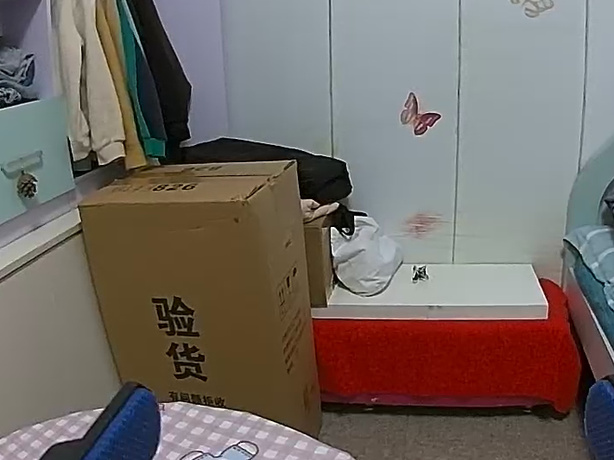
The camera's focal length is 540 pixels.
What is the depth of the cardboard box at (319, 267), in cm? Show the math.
Real span ~ 25.3 cm
Endpoints: (316, 220), (322, 307)
Span in the image = sqrt((322 - 316)**2 + (307 - 220)**2) = 87 px
Depth = focal length * real span / span in the image = 540 * 25.3 / 87 = 157.0 cm
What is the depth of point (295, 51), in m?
1.59
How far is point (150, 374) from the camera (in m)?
1.19
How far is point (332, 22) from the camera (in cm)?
155.2
